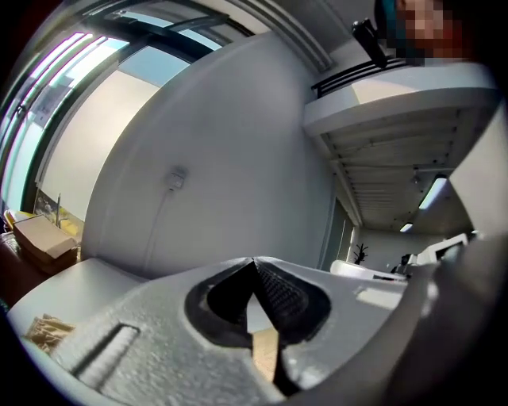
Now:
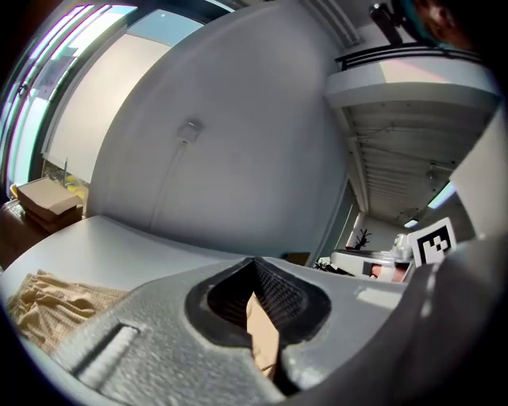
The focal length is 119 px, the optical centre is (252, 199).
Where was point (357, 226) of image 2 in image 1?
[353, 241]
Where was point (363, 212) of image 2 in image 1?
[357, 226]
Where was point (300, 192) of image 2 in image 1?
[288, 222]
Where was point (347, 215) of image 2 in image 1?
[341, 231]
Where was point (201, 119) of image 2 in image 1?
[185, 166]
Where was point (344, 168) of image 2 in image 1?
[330, 189]
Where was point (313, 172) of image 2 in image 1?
[299, 200]
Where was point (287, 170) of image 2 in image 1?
[273, 204]
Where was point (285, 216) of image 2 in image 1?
[276, 247]
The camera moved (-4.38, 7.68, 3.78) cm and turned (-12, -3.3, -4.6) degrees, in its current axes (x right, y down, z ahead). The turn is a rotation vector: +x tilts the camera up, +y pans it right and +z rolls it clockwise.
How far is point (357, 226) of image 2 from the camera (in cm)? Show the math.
In image 1: (353, 241)
Lens distortion: too large to triangulate
Depth by eye ≈ 382.4 cm
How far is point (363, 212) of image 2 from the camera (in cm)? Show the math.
In image 1: (357, 226)
Lens distortion: too large to triangulate
Depth by eye ≈ 381.3 cm
